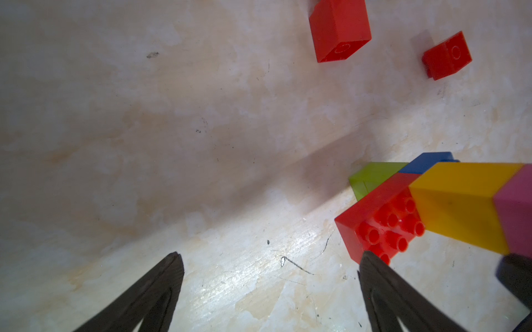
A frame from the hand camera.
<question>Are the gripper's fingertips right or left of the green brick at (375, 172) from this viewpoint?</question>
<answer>Left.</answer>
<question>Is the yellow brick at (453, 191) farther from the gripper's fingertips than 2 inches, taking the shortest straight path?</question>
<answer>Yes.</answer>
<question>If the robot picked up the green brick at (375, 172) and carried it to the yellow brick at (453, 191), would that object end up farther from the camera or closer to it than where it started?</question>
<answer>Closer.</answer>
